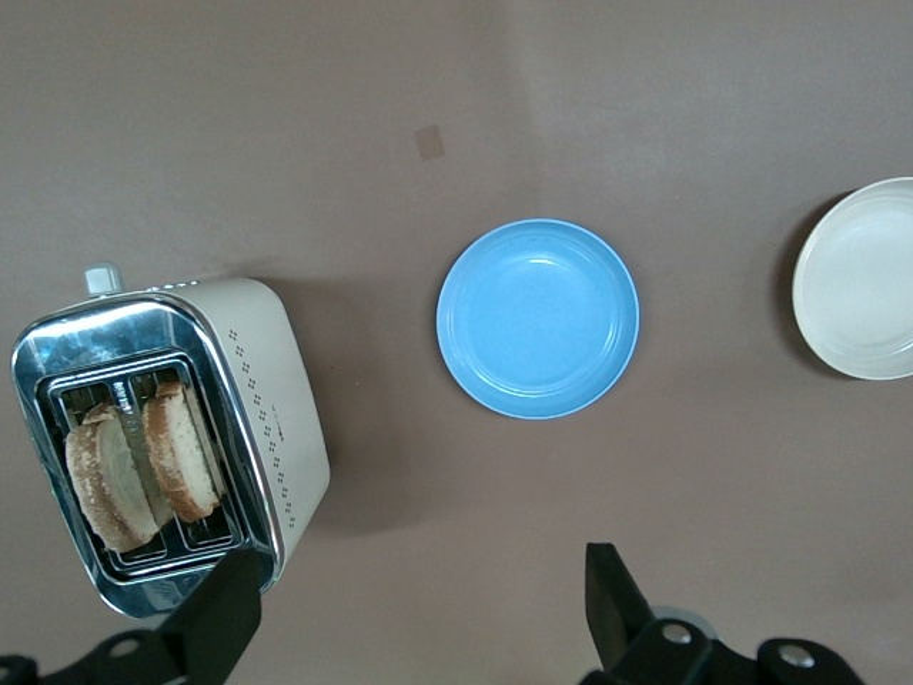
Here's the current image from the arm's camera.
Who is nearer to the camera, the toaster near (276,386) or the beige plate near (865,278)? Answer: the toaster
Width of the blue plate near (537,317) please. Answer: 7.9 in
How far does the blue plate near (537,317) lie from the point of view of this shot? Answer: 21.9 in
